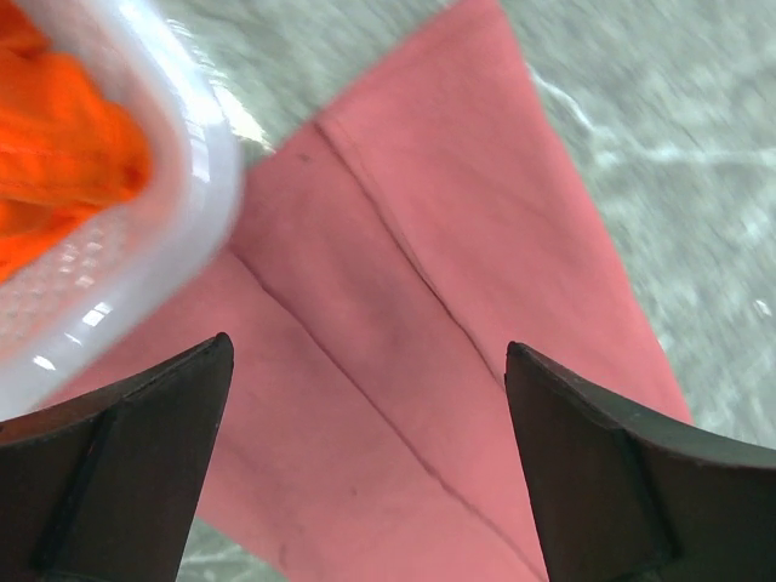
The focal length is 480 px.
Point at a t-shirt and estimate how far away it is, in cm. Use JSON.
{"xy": [424, 304], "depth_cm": 26.6}
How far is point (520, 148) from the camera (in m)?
0.259
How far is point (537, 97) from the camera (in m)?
0.254
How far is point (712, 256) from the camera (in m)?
0.323
